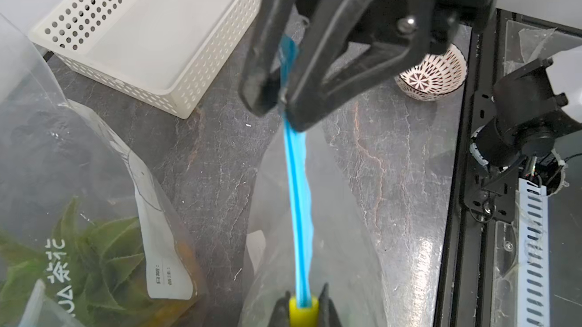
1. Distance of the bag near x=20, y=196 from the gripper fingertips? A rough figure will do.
About 184mm.
